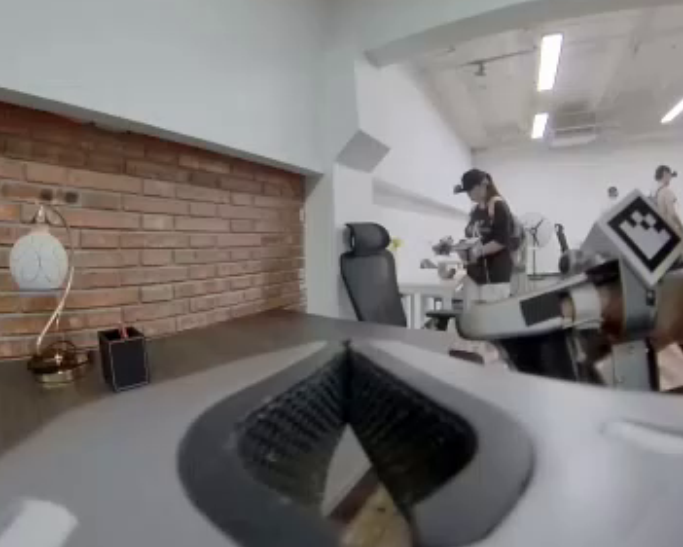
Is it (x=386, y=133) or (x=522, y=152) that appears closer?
(x=386, y=133)

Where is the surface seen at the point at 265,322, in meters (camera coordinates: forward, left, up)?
(1.163, 0.297, -0.198)

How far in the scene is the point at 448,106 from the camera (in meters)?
3.831

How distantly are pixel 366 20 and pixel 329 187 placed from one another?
1.018 meters

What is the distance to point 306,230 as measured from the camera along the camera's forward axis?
4.990ft

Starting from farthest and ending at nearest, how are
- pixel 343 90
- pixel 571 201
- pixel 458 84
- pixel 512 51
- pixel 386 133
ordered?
pixel 571 201 → pixel 458 84 → pixel 512 51 → pixel 386 133 → pixel 343 90

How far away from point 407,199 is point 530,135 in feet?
13.076

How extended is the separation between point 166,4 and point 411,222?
2.845 meters

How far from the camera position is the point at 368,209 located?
170.5 centimetres

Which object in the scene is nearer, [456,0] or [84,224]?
[84,224]

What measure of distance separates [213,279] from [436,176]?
3019 millimetres

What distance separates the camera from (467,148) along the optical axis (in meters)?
5.331

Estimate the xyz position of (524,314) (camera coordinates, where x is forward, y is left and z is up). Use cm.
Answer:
(19.7, -13.0, -3.4)

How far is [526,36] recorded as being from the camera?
2133 millimetres

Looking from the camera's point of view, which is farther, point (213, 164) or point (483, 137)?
point (483, 137)

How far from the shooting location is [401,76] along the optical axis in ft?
8.135

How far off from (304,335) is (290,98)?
40.94 inches

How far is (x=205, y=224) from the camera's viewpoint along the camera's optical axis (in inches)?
41.09

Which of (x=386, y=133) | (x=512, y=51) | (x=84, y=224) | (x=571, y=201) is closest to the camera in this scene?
(x=84, y=224)

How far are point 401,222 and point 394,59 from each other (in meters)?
1.679

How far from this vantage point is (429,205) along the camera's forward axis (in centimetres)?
318.9

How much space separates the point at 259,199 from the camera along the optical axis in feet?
4.143

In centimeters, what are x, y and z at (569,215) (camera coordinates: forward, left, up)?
(471.4, -433.7, 89.3)
